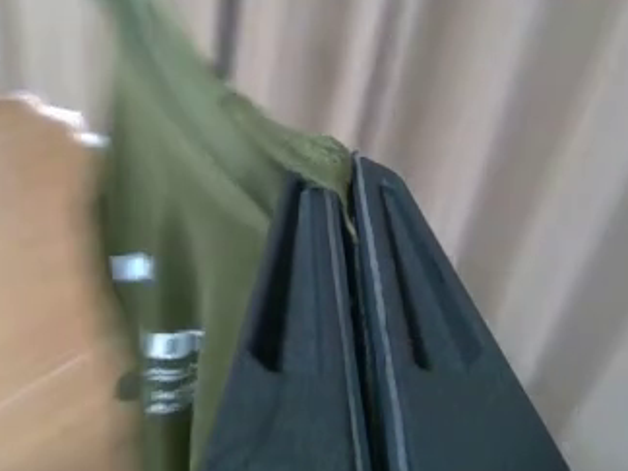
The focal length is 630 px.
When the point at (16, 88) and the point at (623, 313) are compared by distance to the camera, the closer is the point at (623, 313).
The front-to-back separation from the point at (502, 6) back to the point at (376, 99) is 0.170 m.
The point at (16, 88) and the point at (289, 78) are 1.142 m apart.
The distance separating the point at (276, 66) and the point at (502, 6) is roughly 0.440 m.
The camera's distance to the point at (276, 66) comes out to 1.138 m.
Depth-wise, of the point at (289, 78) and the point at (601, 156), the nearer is the point at (601, 156).
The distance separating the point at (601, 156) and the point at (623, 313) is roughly 0.255 m.
